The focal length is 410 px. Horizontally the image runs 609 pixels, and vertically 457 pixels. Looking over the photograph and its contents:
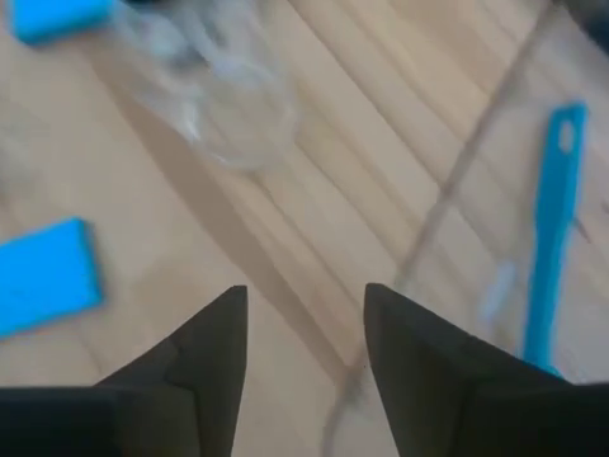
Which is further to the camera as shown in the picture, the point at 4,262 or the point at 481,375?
the point at 4,262

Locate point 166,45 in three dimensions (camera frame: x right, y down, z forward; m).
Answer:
(-0.104, -0.138, 0.300)

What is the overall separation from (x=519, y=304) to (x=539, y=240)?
0.040 meters

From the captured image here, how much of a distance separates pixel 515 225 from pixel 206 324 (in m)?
0.237

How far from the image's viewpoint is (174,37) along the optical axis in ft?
0.975

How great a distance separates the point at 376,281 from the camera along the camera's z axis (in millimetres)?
266

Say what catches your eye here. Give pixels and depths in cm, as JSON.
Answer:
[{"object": "blue brush", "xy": [551, 217], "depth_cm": 25.2}]

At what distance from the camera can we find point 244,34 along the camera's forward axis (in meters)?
0.296

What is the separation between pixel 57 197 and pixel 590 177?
14.14 inches

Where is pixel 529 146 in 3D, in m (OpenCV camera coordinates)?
(0.140, -0.051, 0.268)

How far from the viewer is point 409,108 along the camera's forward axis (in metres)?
0.279

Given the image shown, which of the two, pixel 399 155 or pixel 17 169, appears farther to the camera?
pixel 17 169

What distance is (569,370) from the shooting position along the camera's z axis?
0.821ft

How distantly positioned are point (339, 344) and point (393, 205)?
3.78 inches

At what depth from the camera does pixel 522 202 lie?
26.4cm

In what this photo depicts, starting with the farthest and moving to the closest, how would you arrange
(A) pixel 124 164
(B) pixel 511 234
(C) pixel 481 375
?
(A) pixel 124 164, (B) pixel 511 234, (C) pixel 481 375

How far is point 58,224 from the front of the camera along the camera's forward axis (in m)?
0.272

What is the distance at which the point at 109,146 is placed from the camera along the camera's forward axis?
0.294 m
